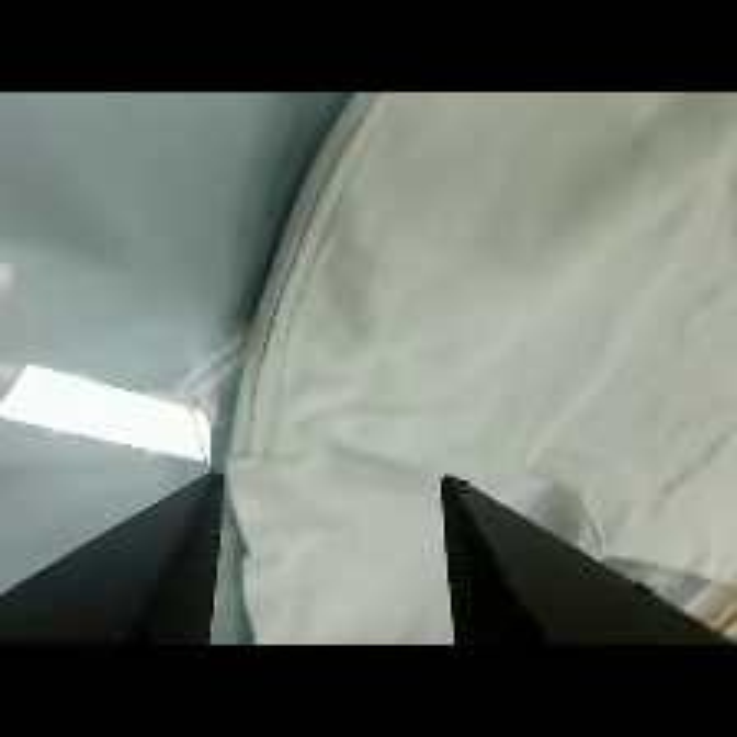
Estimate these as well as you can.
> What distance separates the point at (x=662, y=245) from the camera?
About 0.277 meters.
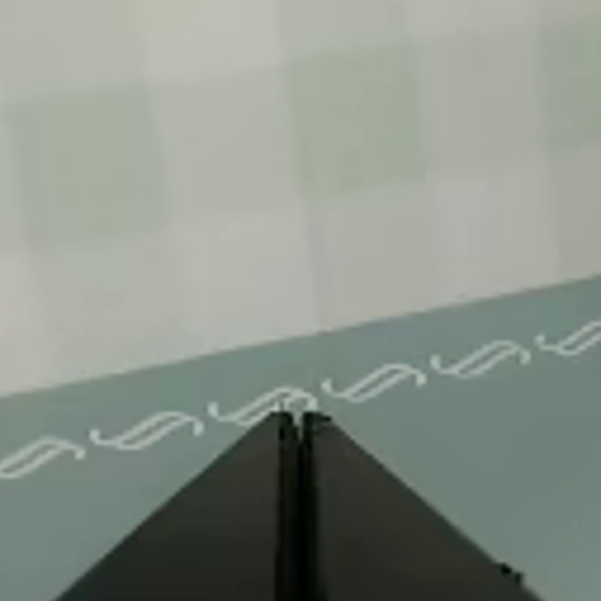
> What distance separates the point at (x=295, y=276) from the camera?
About 0.328 meters.
